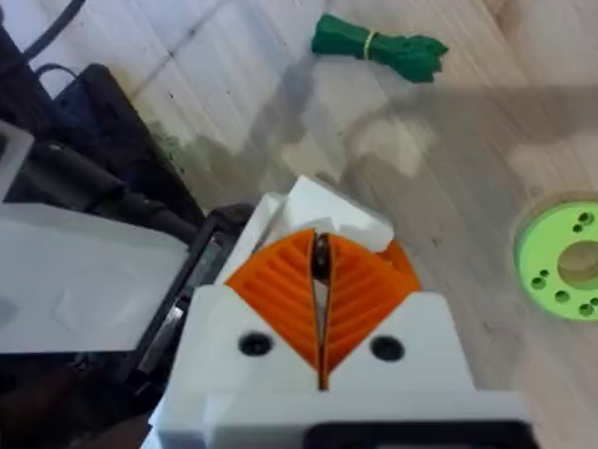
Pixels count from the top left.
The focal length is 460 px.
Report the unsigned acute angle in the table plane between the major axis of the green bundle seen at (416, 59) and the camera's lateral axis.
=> Approximately 16°
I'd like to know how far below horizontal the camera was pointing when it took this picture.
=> Approximately 68°
